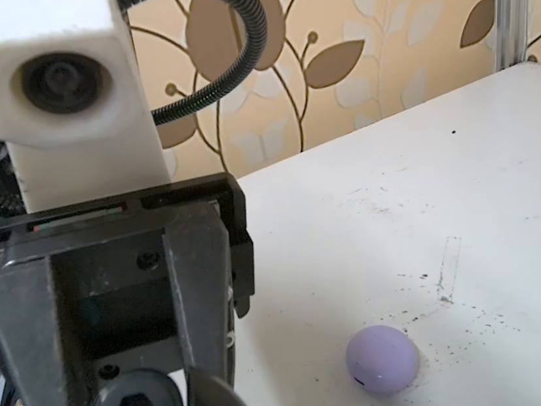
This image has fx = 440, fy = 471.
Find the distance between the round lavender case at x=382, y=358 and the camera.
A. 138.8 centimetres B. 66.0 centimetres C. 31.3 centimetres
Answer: C
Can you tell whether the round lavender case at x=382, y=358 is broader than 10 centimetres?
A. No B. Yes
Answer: A
